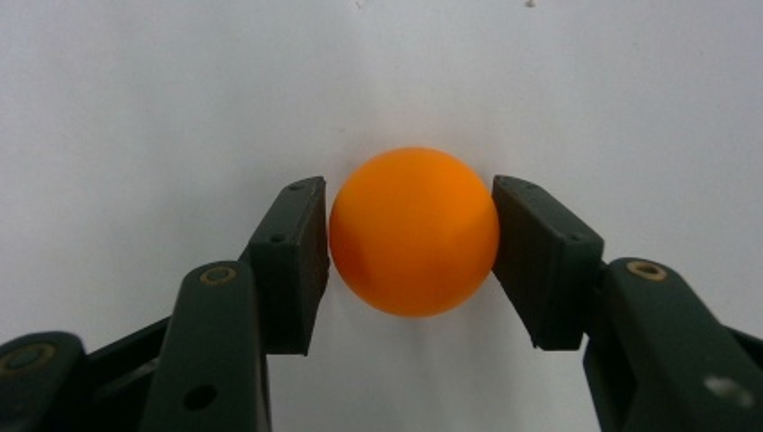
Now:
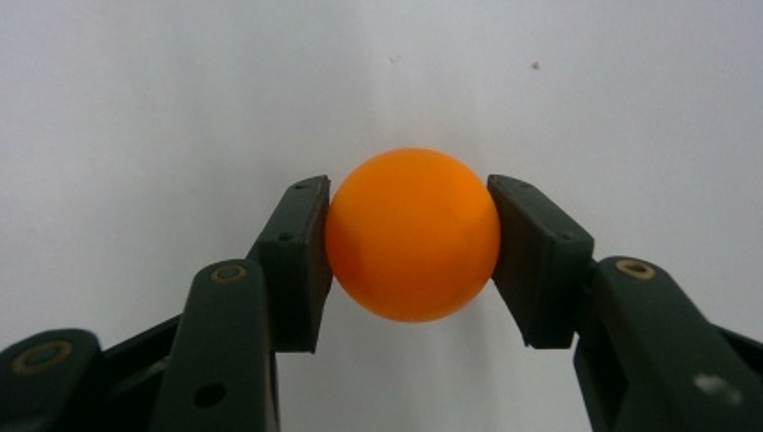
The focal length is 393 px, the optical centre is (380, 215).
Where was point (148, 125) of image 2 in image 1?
[72, 99]
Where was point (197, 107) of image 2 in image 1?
[130, 74]
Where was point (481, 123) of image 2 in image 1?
[471, 79]
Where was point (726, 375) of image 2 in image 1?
on the gripper
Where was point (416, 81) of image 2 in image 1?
[392, 33]
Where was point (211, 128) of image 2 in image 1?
[149, 100]
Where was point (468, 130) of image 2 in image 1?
[457, 88]
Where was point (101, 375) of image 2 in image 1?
on the gripper
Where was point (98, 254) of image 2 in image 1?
[18, 260]
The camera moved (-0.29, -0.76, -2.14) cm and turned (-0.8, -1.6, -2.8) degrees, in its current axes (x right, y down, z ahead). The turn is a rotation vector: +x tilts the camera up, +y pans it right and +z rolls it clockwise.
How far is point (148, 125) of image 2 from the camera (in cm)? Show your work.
Same point in image 1: (72, 99)
Lens distortion: small
Without the rotation = (72, 99) rotated by (0.8, 1.6, 2.8) degrees = (94, 81)
Parallax in x = 94 − 148 = -54 px
Pixels from centre = 94 − 380 = -286 px
Depth = (focal length × move right − pixels from centre × move ahead) / parallax = (393 × (-0.29) − (-286) × (-2.14)) / (-54) = (-113.97 − 612.04) / (-54) = -726.01 / (-54) = 13.4 cm
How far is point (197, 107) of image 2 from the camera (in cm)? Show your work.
Same point in image 1: (130, 74)
Lens distortion: small
Without the rotation = (130, 74) rotated by (0.8, 1.6, 2.8) degrees = (151, 59)
Parallax in y = 59 − 107 = -48 px
Pixels from centre = 59 − 215 = -156 px
Depth = (focal length × move down − pixels from centre × move ahead) / parallax = (393 × (-0.76) − (-156) × (-2.14)) / (-48) = (-298.68 − 333.84) / (-48) = -632.52 / (-48) = 13.2 cm
